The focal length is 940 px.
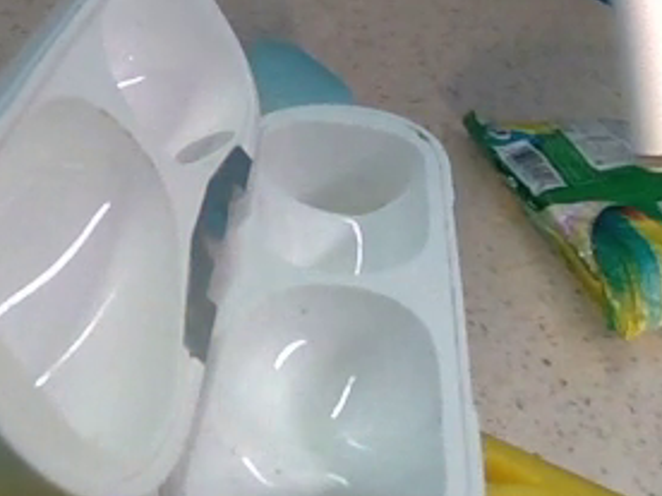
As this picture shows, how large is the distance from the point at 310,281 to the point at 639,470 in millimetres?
328

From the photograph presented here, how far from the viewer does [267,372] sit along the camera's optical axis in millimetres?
70

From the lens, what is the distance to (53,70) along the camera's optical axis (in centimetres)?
6.5

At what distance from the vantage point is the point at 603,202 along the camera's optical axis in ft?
1.417

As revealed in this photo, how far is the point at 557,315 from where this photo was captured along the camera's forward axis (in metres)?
0.409

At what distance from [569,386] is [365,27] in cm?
22.8

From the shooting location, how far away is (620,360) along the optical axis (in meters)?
0.405

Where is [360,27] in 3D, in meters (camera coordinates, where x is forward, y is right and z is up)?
(0.505, 0.016, 0.121)

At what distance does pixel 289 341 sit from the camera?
71 millimetres

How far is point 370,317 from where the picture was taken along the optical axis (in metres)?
0.074

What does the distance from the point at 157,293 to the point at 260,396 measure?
0.010 metres

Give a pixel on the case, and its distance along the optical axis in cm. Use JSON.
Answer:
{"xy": [308, 389], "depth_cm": 7.0}

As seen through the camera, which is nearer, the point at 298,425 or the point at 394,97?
the point at 298,425

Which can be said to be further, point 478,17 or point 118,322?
point 478,17

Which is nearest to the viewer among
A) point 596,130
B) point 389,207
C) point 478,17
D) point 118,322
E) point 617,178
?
point 118,322

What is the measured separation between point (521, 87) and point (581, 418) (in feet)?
0.705

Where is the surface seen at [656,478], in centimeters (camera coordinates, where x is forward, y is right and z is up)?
(36.9, 12.3, -8.7)

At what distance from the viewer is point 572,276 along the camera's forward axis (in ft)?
1.411
